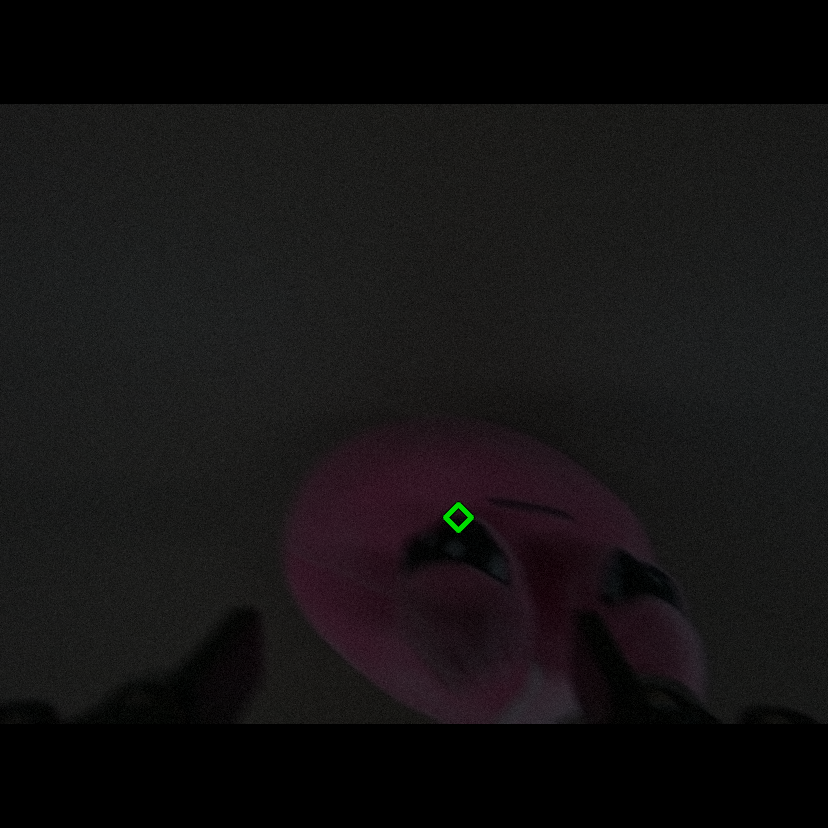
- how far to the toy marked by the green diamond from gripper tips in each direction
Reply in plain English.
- Along the gripper's own axes, the toy marked by the green diamond is offset from the fingertips by 1.3 cm right, 3.1 cm up and 3.4 cm forward.
